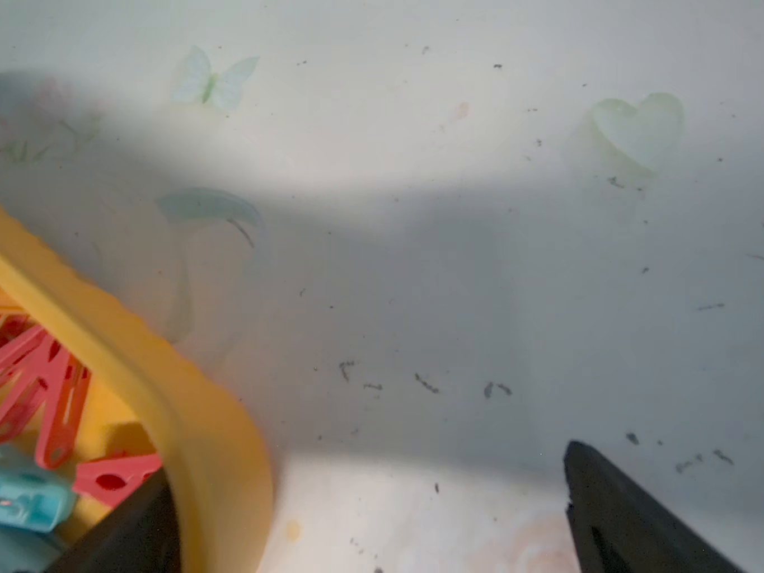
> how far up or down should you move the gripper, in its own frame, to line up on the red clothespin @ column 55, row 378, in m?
Shift 0.021 m down.
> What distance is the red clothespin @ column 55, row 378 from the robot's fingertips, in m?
Looks like 0.137 m.
